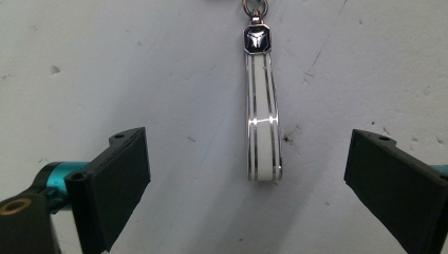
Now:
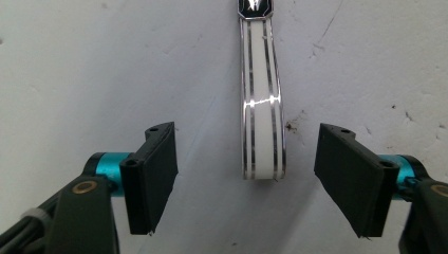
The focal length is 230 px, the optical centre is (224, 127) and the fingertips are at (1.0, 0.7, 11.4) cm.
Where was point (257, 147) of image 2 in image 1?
[259, 155]
